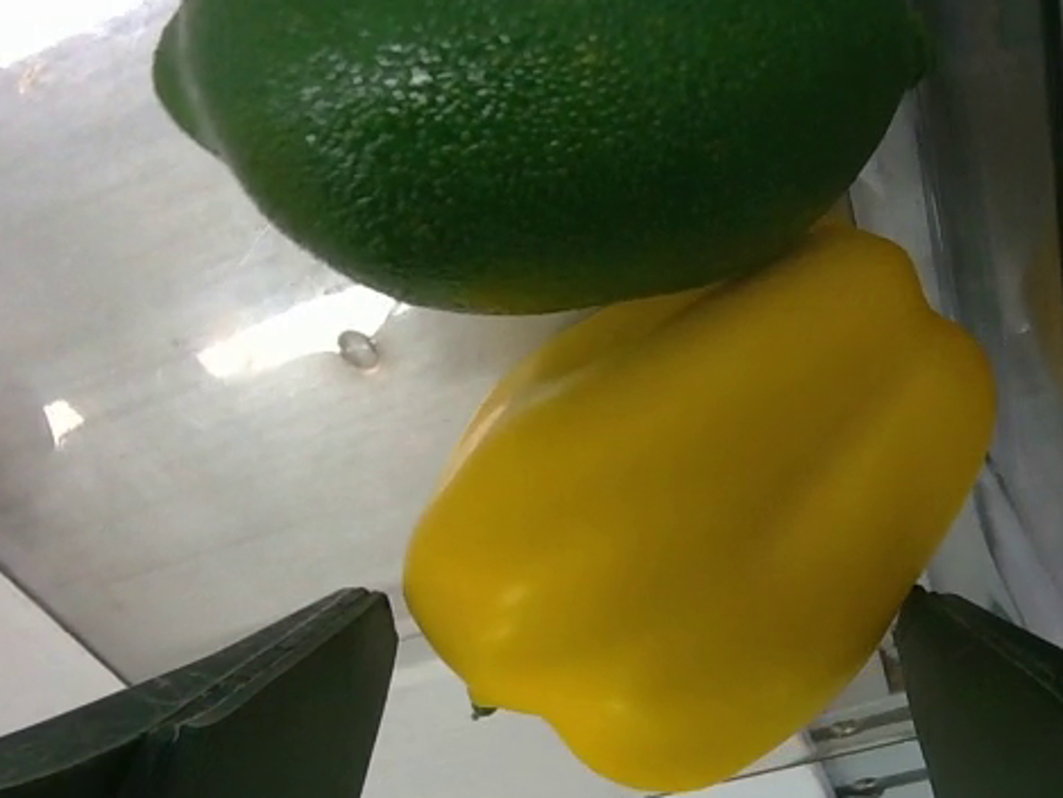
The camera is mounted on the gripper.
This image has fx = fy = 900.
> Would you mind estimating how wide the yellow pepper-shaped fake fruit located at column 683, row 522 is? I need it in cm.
6.5 cm.
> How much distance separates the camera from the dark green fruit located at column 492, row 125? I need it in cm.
9.2 cm.
